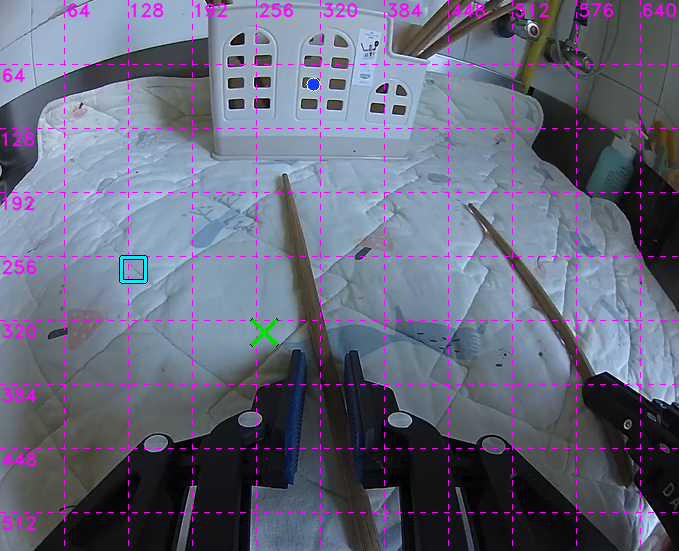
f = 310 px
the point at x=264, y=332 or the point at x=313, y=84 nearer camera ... The point at x=264, y=332.
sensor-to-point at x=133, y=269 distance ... 15 centimeters.
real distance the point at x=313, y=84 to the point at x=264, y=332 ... 20 centimeters.
